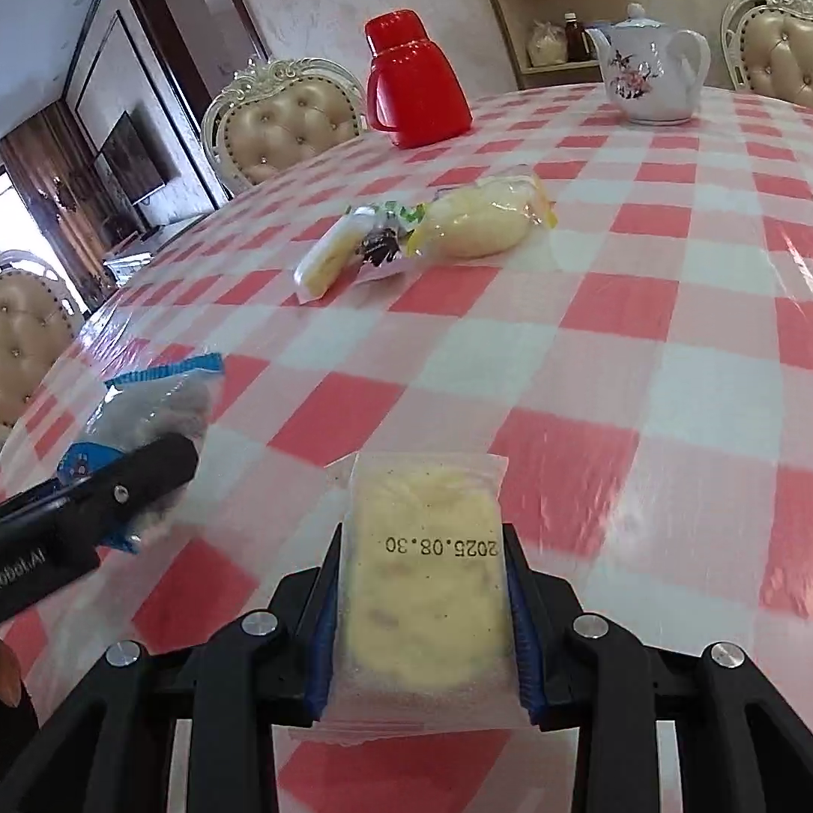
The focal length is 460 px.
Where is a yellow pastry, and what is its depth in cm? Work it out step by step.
Position in the image: (427, 571)
Endpoints: (342, 575), (505, 575)
Apparent span = 505 - 342 = 163 px
Real span ≈ 3.6 cm
Distance from the camera = focal length * real span / apparent span = 460 * 3.6 / 163 = 10.2 cm
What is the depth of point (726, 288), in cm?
20.1
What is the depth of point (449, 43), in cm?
101.9
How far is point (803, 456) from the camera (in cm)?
12.7
